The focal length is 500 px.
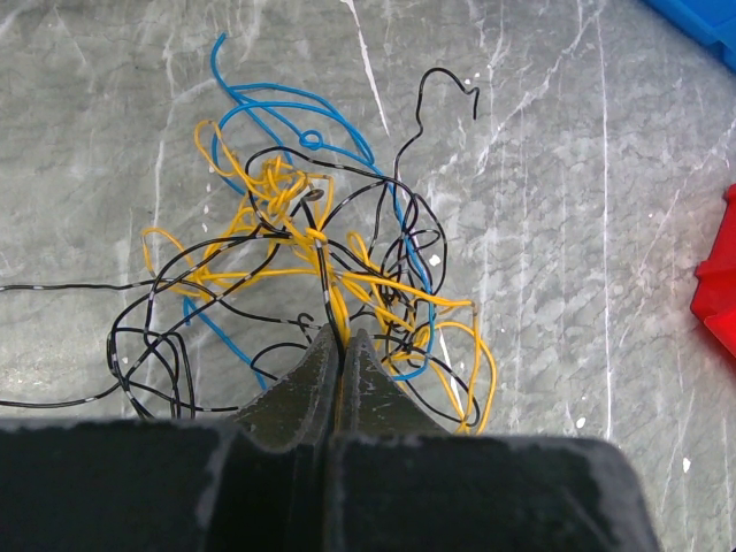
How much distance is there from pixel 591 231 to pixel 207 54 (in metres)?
0.265

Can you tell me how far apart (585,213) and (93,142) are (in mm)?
299

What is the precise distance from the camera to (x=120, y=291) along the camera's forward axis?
0.691ft

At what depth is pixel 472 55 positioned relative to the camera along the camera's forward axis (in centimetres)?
32.0

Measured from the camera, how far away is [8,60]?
206 mm

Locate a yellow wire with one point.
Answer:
(338, 309)

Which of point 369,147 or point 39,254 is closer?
point 39,254

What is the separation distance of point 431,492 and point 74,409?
0.209m

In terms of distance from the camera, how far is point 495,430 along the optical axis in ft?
0.923

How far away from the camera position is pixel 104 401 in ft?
0.661

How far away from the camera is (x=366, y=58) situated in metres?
0.284

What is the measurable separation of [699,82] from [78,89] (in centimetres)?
48.0

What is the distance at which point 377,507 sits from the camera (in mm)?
31

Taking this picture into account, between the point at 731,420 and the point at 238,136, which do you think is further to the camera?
the point at 731,420

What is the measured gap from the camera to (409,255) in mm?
275

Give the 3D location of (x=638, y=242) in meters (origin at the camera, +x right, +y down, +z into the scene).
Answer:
(0.199, -0.025, 0.362)

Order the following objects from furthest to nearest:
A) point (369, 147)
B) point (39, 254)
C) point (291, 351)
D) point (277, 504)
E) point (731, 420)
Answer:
point (731, 420)
point (369, 147)
point (291, 351)
point (39, 254)
point (277, 504)

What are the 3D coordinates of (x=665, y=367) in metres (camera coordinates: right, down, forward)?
(0.214, 0.066, 0.353)
